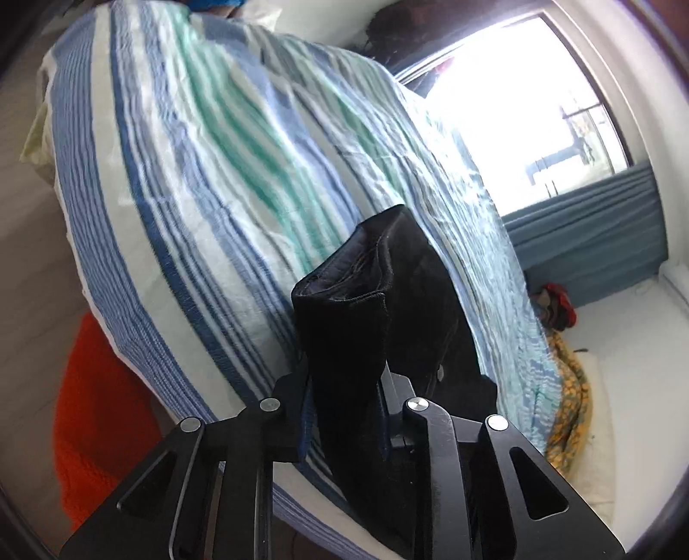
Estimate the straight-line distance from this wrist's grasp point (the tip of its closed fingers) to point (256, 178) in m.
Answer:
0.112

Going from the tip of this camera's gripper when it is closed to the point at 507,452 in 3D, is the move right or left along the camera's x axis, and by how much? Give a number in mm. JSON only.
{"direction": "right", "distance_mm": 46}

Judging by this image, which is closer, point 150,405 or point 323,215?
point 150,405

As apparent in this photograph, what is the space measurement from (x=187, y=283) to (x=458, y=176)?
0.874 meters

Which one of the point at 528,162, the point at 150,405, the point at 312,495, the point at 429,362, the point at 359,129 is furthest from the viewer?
the point at 528,162

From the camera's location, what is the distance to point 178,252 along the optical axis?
95mm

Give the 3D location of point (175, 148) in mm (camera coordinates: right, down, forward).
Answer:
(-85, -70, 102)

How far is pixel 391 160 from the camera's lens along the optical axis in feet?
1.069

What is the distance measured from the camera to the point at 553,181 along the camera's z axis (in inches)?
71.01

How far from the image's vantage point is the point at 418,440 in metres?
0.068

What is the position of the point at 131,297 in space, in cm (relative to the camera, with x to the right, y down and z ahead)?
(-8.2, 0.5, 7.9)

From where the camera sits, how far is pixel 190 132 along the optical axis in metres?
0.114

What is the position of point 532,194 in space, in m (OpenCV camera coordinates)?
(1.792, -0.865, 1.925)

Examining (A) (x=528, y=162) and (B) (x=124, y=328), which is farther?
(A) (x=528, y=162)

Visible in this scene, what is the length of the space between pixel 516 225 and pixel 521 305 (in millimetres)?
1035

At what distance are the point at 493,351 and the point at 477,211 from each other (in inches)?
23.25

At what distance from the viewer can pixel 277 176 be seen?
0.522 ft

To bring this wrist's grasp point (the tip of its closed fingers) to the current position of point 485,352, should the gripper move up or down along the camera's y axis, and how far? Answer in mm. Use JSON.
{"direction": "down", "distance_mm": 89}

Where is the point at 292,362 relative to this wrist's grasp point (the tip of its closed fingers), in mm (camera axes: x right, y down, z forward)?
(-25, 3, -4)

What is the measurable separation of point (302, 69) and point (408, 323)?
312 millimetres

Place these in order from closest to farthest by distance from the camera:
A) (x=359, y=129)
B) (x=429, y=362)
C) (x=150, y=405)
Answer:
(x=150, y=405) < (x=429, y=362) < (x=359, y=129)

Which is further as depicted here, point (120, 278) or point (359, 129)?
point (359, 129)

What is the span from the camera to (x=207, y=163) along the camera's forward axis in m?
0.118

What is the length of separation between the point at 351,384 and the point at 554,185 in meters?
2.829

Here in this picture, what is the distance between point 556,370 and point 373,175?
1481mm

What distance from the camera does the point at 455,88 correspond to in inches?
78.01

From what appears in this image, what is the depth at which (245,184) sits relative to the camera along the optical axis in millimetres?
136
